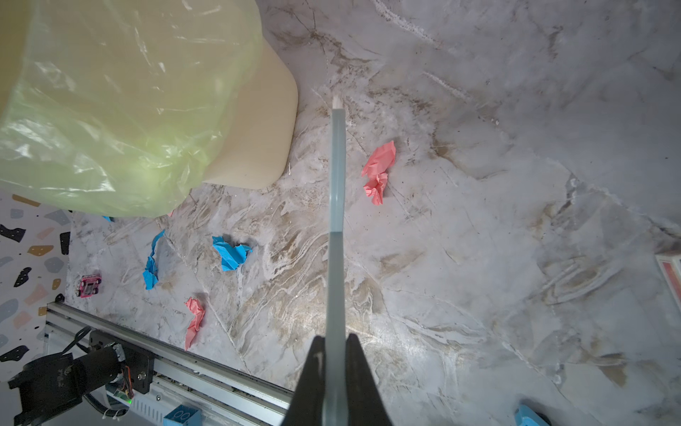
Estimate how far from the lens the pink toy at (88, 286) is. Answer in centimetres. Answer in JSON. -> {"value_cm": 52.2}
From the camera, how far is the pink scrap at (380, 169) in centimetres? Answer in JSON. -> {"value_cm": 30.2}
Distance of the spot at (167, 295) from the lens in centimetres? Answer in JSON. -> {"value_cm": 45.5}
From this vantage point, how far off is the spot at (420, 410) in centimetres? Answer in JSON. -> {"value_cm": 28.8}
